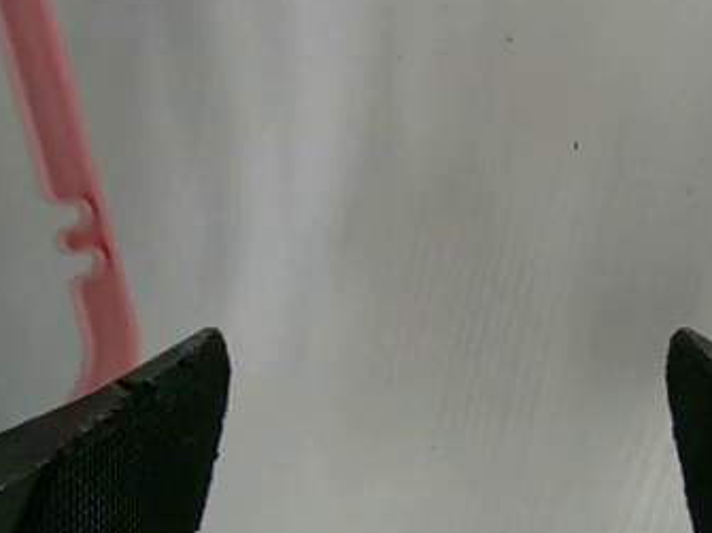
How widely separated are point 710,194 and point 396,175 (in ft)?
0.38

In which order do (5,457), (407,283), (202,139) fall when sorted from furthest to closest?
1. (202,139)
2. (407,283)
3. (5,457)

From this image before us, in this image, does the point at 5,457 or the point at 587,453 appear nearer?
the point at 5,457

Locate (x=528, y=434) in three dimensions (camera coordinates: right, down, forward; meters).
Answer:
(0.061, 0.059, 0.290)

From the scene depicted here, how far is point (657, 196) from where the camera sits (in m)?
0.27

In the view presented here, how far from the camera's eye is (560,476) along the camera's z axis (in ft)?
0.93

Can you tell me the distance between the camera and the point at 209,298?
0.36 m

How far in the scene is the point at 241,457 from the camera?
356 mm

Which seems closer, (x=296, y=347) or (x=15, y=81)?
(x=296, y=347)

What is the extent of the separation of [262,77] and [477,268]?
12.5 centimetres

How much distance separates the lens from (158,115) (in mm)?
380

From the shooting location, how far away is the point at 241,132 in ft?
1.17

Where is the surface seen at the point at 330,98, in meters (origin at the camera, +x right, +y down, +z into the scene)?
(-0.009, -0.067, 0.332)

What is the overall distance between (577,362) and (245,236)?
0.15 metres

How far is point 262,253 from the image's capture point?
13.77 inches

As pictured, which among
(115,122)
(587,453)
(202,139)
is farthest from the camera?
(115,122)

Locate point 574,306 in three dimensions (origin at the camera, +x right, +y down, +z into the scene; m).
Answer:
(0.075, 0.014, 0.280)

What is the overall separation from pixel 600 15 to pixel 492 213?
3.09 inches

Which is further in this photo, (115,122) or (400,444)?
(115,122)

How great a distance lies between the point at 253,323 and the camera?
35.2 cm

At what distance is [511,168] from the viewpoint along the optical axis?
0.959 feet

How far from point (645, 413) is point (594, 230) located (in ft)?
0.21

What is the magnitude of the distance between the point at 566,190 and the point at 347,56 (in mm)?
105
